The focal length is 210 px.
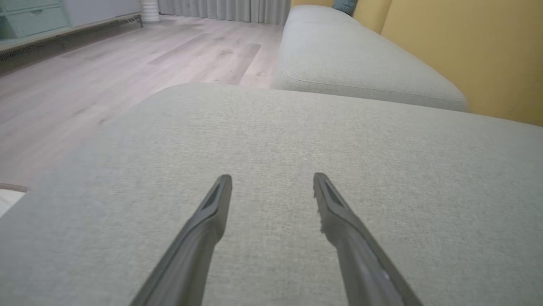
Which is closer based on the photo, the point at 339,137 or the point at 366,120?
the point at 339,137

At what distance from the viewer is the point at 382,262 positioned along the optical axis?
0.061m

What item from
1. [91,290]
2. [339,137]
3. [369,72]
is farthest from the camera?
[369,72]

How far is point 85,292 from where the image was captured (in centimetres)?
13.2

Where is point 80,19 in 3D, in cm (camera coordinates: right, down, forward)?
(-159.6, -120.0, 163.3)

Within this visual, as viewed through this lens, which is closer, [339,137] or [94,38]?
[339,137]

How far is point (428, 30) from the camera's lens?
2.732 feet

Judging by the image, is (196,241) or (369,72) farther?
(369,72)

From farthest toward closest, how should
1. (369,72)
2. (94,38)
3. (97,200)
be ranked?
(94,38), (369,72), (97,200)

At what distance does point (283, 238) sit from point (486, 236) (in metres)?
0.177

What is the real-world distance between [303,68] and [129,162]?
502 mm

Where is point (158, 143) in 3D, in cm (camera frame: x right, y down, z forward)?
(-13.3, -2.2, 24.3)

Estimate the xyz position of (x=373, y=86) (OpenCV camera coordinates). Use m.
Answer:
(0.267, -0.197, 0.535)

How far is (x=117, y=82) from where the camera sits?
121.2 cm

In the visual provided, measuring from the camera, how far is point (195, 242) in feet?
0.223

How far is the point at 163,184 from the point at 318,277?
0.158 meters

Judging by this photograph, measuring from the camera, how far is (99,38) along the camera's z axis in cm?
192.3

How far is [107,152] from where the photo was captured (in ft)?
0.769

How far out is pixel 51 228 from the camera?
0.163m

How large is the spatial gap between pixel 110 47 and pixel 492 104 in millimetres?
2454

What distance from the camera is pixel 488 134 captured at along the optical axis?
11.79 inches

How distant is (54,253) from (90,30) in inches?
114.68

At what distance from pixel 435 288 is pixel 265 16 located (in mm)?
3737
